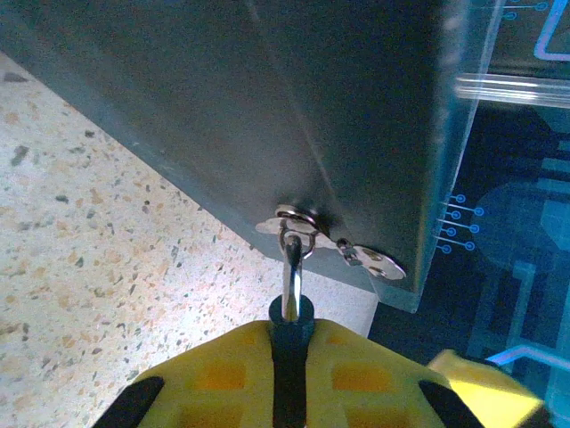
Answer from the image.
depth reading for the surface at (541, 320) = 60.7 cm
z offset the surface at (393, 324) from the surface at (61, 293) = 60.5 cm
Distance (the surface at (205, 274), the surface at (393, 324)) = 63.7 cm
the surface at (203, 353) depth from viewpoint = 7.2 cm
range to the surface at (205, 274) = 13.3 cm
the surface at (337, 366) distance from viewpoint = 6.9 cm
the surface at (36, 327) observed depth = 7.9 cm
